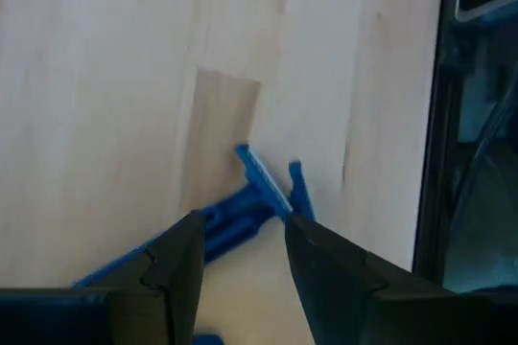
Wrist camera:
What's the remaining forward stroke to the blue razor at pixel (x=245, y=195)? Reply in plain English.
It's 3.5 cm.
